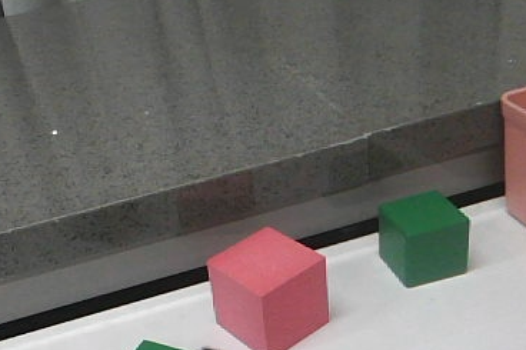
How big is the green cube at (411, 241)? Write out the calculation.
Actual span ≈ 6.9 cm
Endpoints: (379, 250), (467, 226)
Span in pixels = √((467 − 379)² + (250 − 226)²) = 91 px
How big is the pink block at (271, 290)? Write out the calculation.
Actual span ≈ 8.2 cm
Endpoints: (240, 242), (302, 338)
Span in pixels = √((302 − 240)² + (338 − 242)²) = 114 px
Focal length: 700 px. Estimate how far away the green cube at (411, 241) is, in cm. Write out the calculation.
Distance from the camera = focal length × actual span ÷ span in pixels = 700 × 6.9 ÷ 91 = 53.1 cm
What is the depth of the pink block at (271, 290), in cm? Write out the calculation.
Distance from the camera = focal length × actual span ÷ span in pixels = 700 × 8.2 ÷ 114 = 50.4 cm
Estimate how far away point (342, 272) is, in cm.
56.2
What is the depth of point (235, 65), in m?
0.716
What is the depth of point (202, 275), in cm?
58.8
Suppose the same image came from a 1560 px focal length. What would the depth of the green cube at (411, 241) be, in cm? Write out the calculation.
Distance from the camera = focal length × actual span ÷ span in pixels = 1560 × 6.9 ÷ 91 = 118.3 cm
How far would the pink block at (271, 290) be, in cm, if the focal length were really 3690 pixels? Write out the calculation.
Distance from the camera = focal length × actual span ÷ span in pixels = 3690 × 8.2 ÷ 114 = 265.4 cm
